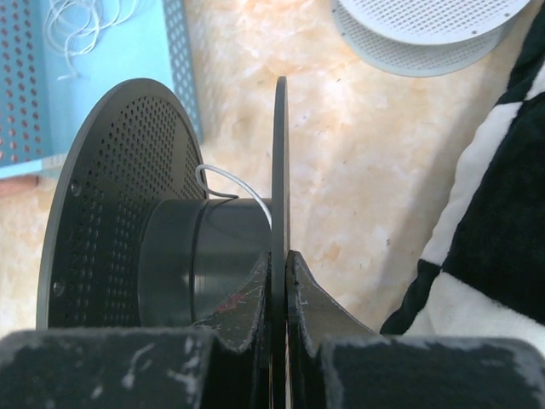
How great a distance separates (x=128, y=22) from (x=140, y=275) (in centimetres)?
41.1

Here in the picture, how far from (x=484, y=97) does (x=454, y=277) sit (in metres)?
0.217

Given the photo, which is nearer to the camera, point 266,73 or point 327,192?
point 327,192

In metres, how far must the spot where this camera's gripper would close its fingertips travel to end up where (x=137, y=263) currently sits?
0.061

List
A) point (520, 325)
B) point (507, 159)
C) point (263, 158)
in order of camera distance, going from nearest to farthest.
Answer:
point (520, 325), point (507, 159), point (263, 158)

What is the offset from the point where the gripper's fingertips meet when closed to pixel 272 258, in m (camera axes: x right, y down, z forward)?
(-0.004, -0.005, -0.033)

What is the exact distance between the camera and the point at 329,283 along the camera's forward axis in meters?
0.376

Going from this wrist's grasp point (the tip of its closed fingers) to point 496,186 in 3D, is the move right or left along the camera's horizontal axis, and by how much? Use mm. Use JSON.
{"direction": "right", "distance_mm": 150}

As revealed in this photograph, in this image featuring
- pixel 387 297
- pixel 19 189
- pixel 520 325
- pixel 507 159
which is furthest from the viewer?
pixel 19 189

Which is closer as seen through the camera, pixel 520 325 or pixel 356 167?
pixel 520 325

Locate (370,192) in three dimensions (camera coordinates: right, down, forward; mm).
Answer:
(102, -13, 376)

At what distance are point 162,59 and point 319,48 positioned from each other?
18.6cm

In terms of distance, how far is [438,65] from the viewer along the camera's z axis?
1.219ft

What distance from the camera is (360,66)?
0.393 metres

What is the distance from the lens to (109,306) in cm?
13.5

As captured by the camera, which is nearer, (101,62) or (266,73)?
(266,73)

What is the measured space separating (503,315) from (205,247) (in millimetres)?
170

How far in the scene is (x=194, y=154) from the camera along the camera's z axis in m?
0.216

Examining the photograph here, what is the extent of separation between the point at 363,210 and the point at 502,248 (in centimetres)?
16.8

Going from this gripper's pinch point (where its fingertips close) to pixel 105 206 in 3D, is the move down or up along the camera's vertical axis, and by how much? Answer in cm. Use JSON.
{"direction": "up", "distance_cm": 2.1}

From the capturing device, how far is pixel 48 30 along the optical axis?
0.482 m

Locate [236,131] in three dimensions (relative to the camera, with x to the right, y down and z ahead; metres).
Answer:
(-0.040, -0.081, 0.416)

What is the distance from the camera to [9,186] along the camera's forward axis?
1.416 ft

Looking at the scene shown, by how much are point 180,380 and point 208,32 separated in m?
0.464

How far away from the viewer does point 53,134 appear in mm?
464

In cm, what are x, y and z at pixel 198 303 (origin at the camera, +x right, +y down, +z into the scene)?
(-3.0, 4.1, 15.2)

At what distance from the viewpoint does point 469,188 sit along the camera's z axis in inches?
11.40
